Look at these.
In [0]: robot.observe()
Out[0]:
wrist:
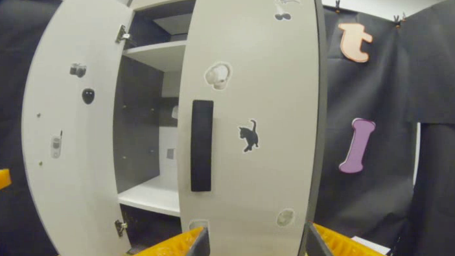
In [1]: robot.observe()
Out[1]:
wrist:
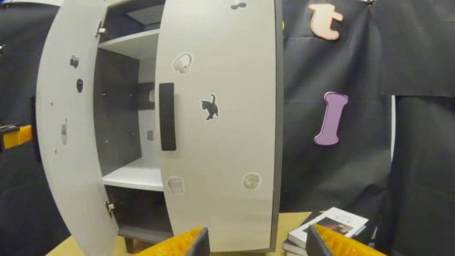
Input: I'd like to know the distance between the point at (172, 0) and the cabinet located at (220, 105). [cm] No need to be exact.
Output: Approx. 31 centimetres
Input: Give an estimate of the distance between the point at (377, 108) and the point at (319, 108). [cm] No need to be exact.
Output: Approx. 33 centimetres
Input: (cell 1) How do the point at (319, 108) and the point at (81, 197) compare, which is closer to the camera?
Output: The point at (81, 197)
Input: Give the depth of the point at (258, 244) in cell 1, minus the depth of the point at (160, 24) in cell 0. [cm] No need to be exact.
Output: -15 centimetres
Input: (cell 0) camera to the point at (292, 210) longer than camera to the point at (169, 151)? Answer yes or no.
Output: No
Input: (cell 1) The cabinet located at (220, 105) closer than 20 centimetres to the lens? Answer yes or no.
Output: No
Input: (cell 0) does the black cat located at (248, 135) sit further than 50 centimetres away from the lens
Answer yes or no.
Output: No
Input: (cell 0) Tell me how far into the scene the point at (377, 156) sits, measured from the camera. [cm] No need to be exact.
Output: Approx. 79 centimetres
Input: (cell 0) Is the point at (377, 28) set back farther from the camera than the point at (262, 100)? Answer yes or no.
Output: Yes
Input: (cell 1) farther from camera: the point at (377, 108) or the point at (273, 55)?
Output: The point at (377, 108)
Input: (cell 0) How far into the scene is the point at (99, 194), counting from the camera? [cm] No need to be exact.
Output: Approx. 41 centimetres
